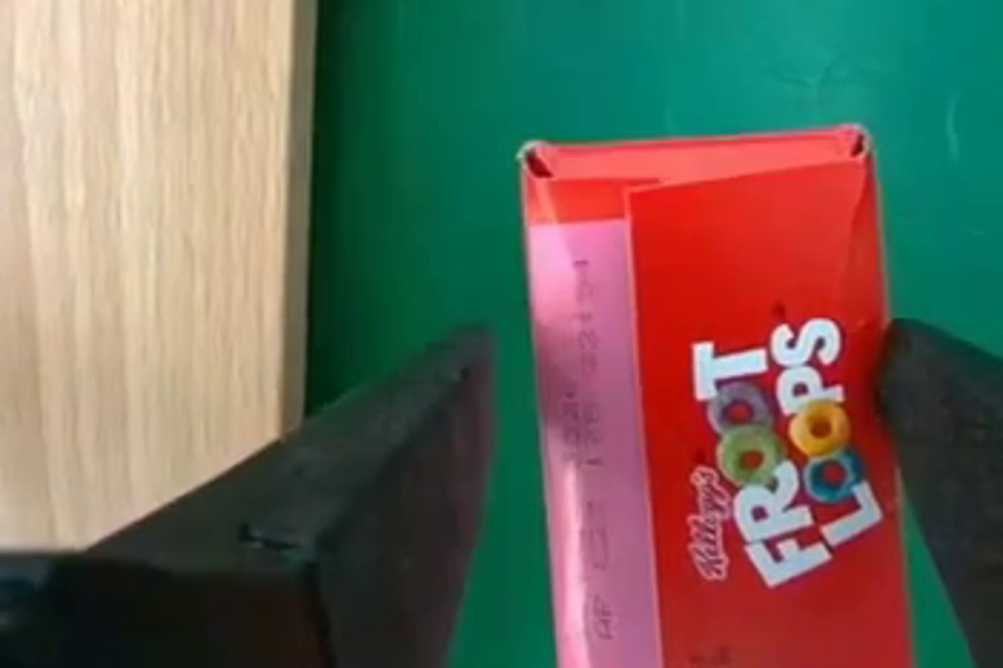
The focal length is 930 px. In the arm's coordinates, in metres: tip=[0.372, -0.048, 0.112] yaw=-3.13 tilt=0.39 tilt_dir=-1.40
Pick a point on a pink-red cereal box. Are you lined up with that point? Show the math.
Pink-red cereal box: pixel (709, 425)
Where the gripper would land: (696, 363)
Offset right in the picture ≈ 0.001 m
Offset up in the picture ≈ -0.004 m
Picture right, in the arm's axes = (cos(yaw), sin(yaw)) = (cos(-3.13), sin(-3.13)) = (-1.000, -0.012)
Picture up, in the arm's axes = (-sin(yaw), cos(yaw)) = (0.012, -1.000)
Move = offset right · picture right + offset up · picture up = 0.001 · (-1.000, -0.012) + (-0.004) · (0.012, -1.000) = (-0.001, 0.004) m
Goal = tip + move = (0.372, -0.048) + (-0.001, 0.004) = (0.371, -0.044) m
Distance to move = √((-0.001)² + 0.004²) = 0.004 m
Lined up (within 0.02 m)? 0.004 < 0.02, so yes
